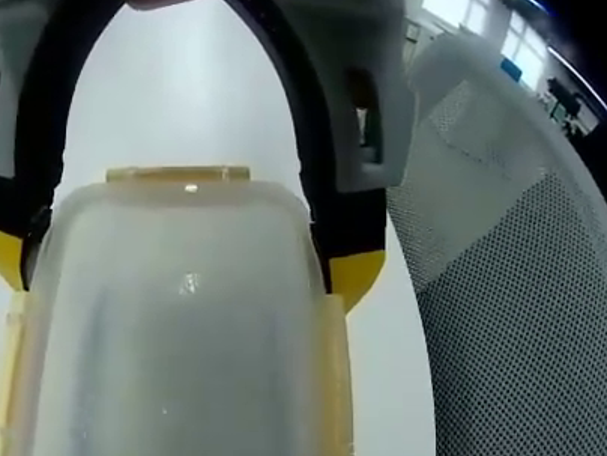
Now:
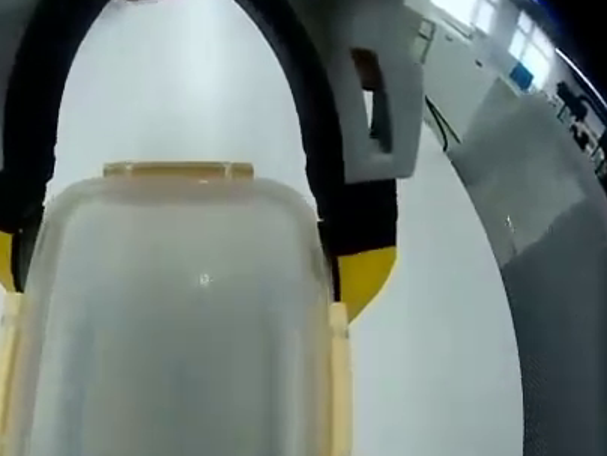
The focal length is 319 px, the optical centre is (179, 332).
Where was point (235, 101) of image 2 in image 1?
[94, 123]
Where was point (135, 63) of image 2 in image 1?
hidden
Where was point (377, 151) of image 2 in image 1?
on the gripper
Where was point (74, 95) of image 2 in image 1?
out of view
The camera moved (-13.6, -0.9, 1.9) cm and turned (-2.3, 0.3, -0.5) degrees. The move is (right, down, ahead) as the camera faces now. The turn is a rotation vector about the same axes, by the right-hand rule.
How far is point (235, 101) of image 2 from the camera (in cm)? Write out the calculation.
Match in image 1: (94, 123)
Lens distortion: too large to triangulate
Depth ≈ 23.3 cm
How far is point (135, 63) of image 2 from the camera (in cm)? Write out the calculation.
Match in image 1: hidden, so can't triangulate
Depth ≈ 27.2 cm
